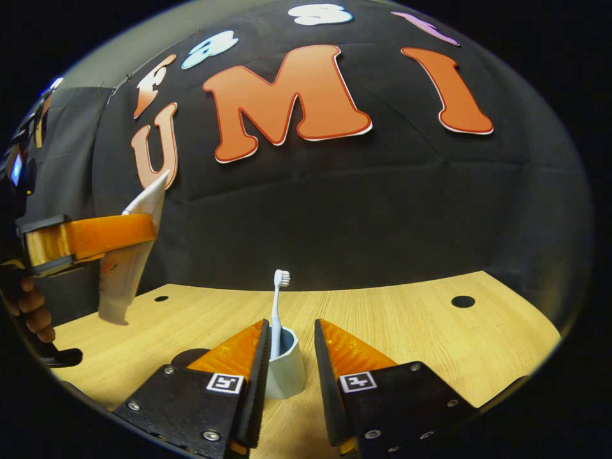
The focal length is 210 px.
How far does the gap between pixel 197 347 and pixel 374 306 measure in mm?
364

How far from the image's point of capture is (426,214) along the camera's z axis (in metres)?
0.376

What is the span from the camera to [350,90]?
0.314 m

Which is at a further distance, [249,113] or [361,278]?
[361,278]

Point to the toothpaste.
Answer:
[131,270]

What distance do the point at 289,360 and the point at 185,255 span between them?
1.881ft

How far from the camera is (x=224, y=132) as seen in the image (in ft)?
1.327

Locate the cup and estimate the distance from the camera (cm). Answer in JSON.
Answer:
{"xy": [287, 367], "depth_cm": 15.9}

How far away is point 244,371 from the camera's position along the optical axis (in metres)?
0.076

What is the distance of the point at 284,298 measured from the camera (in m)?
0.496

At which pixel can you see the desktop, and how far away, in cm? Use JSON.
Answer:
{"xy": [421, 345], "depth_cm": 22.6}

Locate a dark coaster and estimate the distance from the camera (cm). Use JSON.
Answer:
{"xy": [188, 357], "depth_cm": 24.1}

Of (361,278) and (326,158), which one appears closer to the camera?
(326,158)

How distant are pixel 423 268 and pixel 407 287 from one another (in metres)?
0.065

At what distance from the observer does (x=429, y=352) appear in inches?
7.95

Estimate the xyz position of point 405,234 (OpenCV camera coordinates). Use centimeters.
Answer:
(21.4, 1.2, 40.5)

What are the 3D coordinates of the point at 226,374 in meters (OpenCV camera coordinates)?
(-0.034, 0.076, 0.066)

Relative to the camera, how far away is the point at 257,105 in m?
0.363

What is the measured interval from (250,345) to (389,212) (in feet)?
1.238

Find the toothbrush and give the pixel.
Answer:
(276,326)

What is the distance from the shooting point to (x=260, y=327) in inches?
5.25

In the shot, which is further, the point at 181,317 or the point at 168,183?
the point at 168,183
